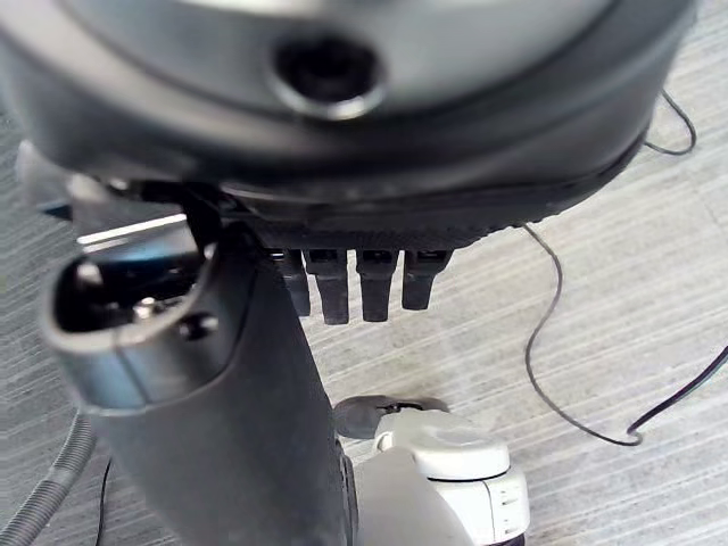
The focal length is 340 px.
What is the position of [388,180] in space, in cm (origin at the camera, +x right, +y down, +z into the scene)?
(0.4, -1.7, 5.4)

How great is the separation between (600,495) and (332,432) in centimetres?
57.9

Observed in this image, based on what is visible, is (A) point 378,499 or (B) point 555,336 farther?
(B) point 555,336

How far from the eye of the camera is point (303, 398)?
7.3 centimetres

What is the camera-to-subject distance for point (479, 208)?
65mm

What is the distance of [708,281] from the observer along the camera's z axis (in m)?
0.492

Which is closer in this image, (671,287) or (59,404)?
(671,287)

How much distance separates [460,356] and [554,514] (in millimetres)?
251

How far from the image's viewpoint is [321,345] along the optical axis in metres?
0.581

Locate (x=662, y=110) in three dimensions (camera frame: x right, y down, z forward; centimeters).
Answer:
(47.5, -27.7, 53.9)

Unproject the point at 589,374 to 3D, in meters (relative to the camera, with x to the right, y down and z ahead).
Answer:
(0.333, 0.131, 0.505)

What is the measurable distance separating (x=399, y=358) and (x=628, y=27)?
1.753ft

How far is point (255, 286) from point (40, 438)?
90.5 cm

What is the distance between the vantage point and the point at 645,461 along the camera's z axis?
47.7 centimetres

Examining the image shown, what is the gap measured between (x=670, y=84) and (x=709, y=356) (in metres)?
0.427

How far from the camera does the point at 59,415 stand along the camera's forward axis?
2.174 feet

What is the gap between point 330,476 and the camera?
84 millimetres

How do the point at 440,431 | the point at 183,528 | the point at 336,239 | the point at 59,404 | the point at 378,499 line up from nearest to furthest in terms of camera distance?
the point at 183,528, the point at 336,239, the point at 378,499, the point at 440,431, the point at 59,404

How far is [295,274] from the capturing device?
12.9 centimetres

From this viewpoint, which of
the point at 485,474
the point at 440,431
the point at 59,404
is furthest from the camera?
the point at 59,404

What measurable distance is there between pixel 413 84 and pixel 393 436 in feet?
0.977

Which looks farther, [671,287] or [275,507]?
[671,287]

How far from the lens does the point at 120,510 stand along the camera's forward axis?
580 millimetres
